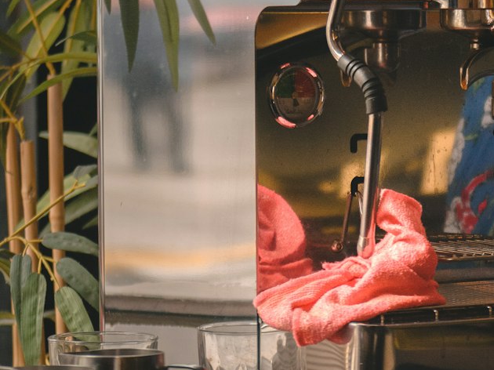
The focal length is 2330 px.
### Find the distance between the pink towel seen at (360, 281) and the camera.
The camera is 145.9 centimeters from the pink towel seen at (360, 281).

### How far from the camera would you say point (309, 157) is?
The depth is 154.5 centimeters.

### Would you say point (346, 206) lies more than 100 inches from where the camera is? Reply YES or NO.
NO.

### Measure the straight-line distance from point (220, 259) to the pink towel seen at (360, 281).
That's roughly 13.3 centimeters.

